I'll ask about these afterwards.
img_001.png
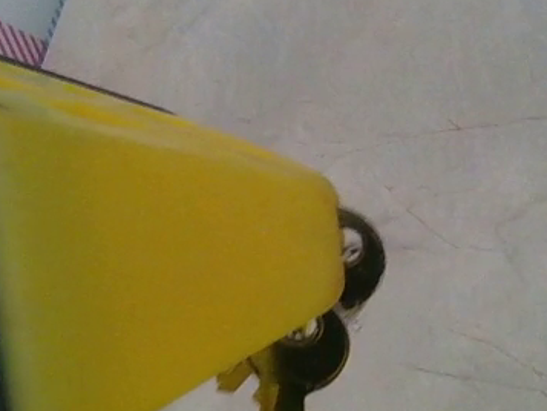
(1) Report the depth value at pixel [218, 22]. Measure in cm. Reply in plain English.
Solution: About 41 centimetres.
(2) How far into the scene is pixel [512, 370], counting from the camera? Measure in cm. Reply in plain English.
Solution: Its depth is about 20 centimetres.
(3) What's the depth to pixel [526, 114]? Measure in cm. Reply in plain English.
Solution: 23 centimetres from the camera.
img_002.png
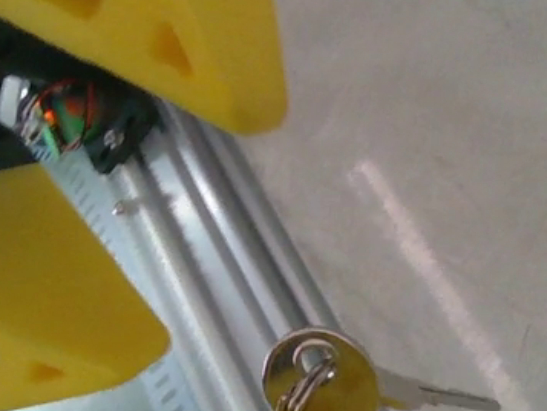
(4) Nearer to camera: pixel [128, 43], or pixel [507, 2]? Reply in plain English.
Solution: Going with pixel [128, 43].
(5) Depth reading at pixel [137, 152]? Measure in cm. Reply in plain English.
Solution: 43 centimetres, roughly.
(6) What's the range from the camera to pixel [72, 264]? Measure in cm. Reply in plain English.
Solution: That's 11 centimetres.
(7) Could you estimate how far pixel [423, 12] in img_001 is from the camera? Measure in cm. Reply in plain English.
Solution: 28 centimetres.
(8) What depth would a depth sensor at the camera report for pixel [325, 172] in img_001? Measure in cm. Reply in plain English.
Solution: Estimated at 30 centimetres.
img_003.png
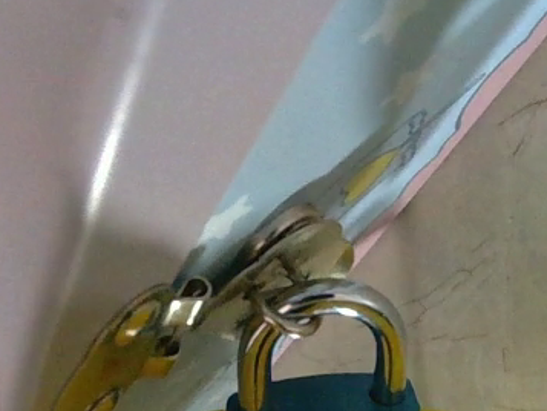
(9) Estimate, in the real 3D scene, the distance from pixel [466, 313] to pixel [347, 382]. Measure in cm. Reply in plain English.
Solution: About 3 centimetres apart.
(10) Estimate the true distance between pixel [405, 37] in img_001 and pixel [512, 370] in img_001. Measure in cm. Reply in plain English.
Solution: Roughly 16 centimetres.
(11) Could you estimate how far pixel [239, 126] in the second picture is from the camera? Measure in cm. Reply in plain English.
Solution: Close to 7 centimetres.
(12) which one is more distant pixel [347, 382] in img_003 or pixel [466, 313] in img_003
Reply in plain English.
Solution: I'd go with pixel [466, 313] in img_003.
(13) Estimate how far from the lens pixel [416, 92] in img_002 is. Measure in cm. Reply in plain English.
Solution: Around 29 centimetres.
